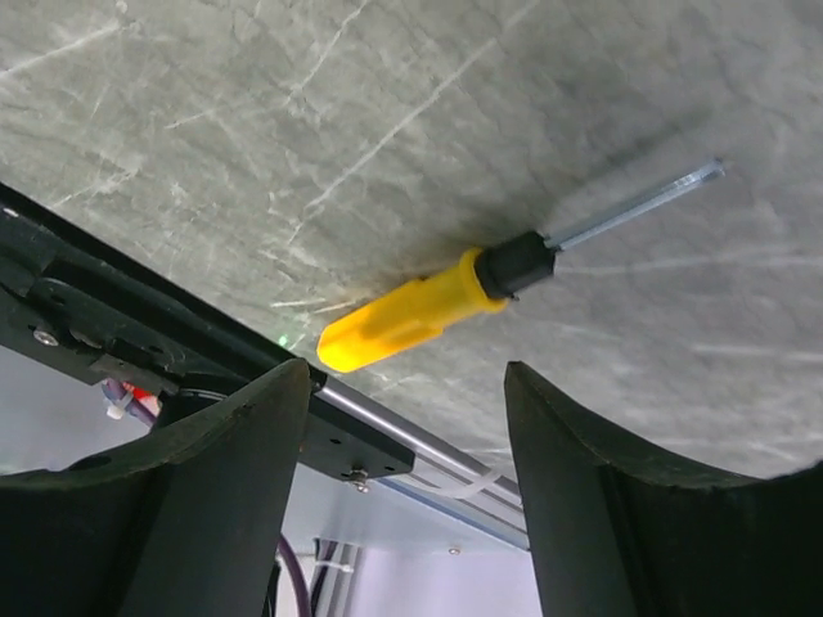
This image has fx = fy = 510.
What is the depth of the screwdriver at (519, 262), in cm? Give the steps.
Physical size ≈ 13.7 cm
Endpoints: (323, 360), (720, 162)
Size in pixels = sqrt((720 - 323)^2 + (360 - 162)^2) = 444 px
Depth = focal length * physical size / size in pixels = 510 * 13.7 / 444 = 15.7 cm
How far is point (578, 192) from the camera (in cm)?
12.6
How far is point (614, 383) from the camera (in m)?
0.196
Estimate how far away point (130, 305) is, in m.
0.203
